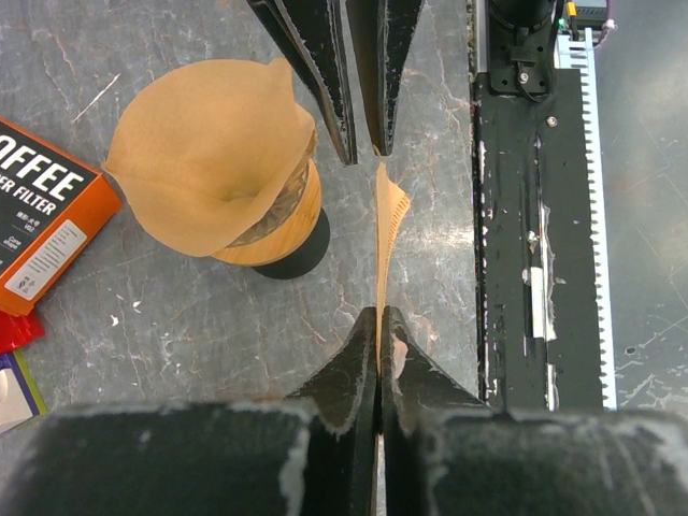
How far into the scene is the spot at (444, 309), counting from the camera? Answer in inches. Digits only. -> 17.8
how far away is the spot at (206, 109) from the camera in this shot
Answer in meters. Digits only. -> 0.280
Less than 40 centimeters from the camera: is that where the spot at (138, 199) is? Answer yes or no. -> Yes
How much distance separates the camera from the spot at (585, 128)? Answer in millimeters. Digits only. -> 469
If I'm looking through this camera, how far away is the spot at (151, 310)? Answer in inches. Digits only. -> 18.3
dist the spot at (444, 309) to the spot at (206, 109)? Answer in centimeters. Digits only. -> 28.3
